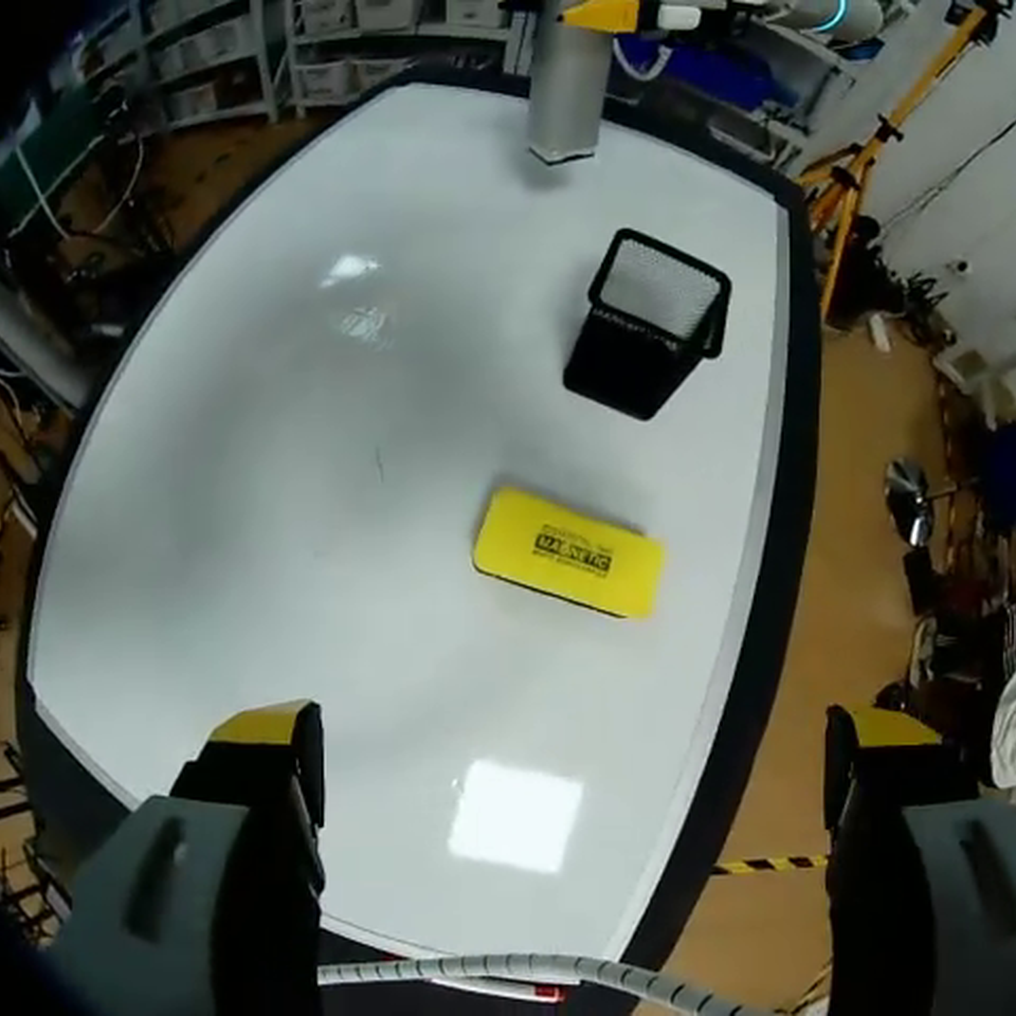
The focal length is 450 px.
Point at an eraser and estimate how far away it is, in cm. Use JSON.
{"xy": [564, 551], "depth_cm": 25.6}
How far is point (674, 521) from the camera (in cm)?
30.5
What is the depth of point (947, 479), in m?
1.543
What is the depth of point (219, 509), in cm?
23.8
